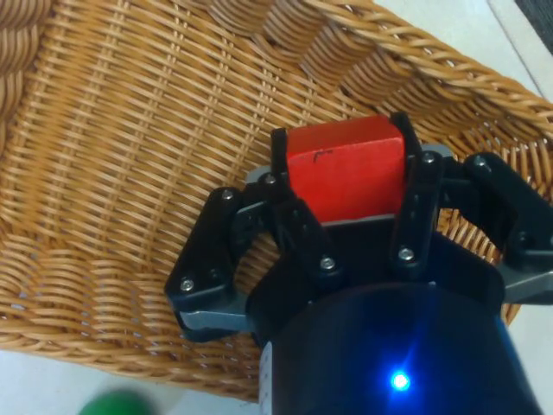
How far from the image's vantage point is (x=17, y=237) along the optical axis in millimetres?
257

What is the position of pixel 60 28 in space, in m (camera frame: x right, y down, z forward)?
(-0.098, -0.084, 0.237)

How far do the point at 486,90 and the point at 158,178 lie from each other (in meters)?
0.166

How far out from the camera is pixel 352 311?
0.120 meters

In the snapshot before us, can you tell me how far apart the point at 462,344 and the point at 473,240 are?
0.696 feet

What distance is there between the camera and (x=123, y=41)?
0.808 ft

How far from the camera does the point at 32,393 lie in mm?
295

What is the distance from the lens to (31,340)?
0.735ft

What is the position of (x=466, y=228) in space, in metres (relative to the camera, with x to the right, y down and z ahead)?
(0.111, 0.007, 0.313)

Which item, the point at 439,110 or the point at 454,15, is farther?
the point at 454,15

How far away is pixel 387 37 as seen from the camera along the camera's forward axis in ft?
0.757

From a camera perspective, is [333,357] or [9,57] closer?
[333,357]

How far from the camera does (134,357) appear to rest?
0.774ft

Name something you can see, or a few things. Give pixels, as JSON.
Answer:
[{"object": "red block", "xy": [346, 177]}]

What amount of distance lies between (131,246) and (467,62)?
0.189 metres

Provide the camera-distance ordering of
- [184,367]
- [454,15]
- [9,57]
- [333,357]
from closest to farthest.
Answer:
[333,357] < [9,57] < [184,367] < [454,15]

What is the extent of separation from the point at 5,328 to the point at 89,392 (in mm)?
105

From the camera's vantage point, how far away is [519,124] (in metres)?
0.274
